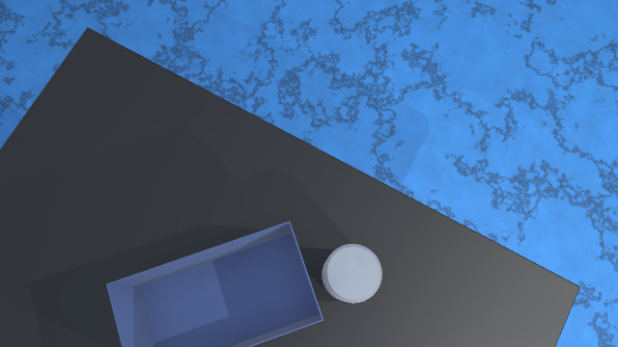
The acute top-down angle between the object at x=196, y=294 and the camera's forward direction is 70°.
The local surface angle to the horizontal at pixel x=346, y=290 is 0°.
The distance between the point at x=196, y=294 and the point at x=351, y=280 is 24.3 cm.
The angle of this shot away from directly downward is 13°.
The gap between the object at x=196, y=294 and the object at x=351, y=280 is 1.8 cm.
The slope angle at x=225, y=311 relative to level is 0°.
